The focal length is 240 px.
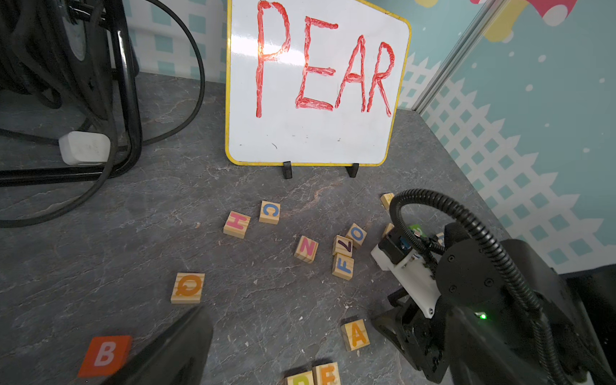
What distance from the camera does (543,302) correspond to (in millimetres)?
146

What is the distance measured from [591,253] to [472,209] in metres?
0.24

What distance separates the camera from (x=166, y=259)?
32.2cm

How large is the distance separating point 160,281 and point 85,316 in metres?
0.07

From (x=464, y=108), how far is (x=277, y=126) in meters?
0.65

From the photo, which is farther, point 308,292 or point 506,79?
point 506,79

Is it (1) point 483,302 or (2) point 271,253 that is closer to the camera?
(1) point 483,302

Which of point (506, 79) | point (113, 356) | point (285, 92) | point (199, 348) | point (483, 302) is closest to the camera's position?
point (199, 348)

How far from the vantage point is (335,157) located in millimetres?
486

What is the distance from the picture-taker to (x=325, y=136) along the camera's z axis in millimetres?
461

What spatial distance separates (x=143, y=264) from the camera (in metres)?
0.31

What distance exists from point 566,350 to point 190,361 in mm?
240

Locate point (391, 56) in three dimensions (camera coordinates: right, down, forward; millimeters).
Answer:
(170, -255, 466)

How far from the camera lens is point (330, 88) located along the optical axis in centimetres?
43.3

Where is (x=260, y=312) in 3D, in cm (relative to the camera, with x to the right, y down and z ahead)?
(-5.9, 14.4, 32.0)

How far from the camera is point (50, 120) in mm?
374

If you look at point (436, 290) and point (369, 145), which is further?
point (369, 145)

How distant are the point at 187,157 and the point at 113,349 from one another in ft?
0.84

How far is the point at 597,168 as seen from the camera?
477 mm

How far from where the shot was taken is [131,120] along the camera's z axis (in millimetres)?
338

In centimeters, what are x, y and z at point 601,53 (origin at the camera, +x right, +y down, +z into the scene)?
(62.5, -27.6, 45.7)

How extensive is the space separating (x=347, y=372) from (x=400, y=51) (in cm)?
52.7

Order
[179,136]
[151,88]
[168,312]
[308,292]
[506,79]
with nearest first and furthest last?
1. [168,312]
2. [308,292]
3. [179,136]
4. [151,88]
5. [506,79]
